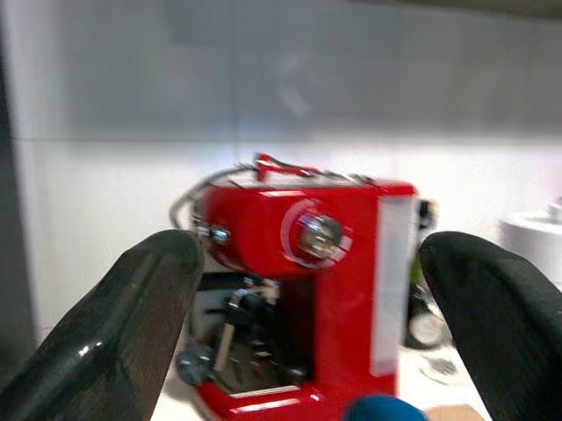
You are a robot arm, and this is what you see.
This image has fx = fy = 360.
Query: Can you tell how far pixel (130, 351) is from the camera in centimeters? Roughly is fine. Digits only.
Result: 6
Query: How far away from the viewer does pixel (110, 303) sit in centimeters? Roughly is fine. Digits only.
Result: 6
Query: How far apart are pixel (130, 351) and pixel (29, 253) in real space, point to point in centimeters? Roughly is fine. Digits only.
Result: 52
